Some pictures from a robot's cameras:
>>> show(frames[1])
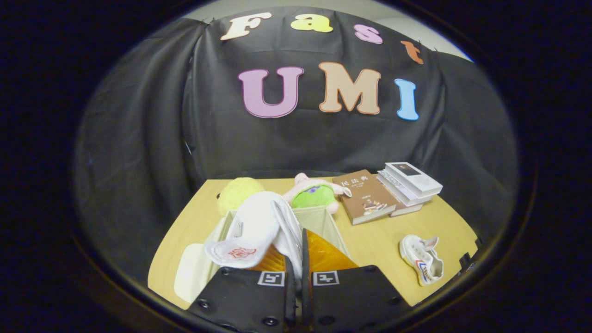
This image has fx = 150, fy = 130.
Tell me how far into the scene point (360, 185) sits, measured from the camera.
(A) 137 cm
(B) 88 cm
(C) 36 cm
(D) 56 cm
D
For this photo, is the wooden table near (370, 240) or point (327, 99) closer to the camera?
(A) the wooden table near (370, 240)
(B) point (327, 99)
A
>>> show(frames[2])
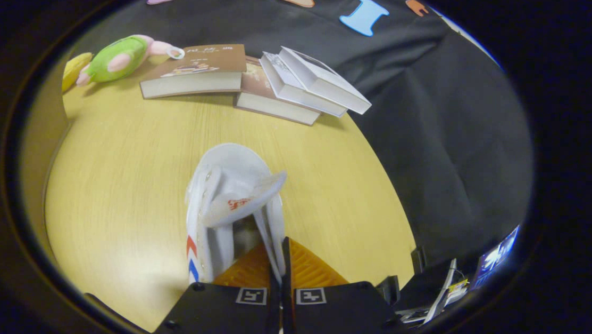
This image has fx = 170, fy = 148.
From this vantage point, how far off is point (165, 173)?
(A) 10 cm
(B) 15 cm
B
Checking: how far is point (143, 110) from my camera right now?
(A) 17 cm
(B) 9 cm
A
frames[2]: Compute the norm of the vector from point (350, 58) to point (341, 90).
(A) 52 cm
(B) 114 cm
A
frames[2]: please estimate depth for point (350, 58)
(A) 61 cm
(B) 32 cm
A
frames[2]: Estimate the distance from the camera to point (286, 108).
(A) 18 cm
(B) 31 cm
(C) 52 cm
B
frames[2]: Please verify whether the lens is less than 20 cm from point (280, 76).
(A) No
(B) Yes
A
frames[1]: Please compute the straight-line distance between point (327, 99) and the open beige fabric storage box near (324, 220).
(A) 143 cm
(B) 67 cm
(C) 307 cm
B
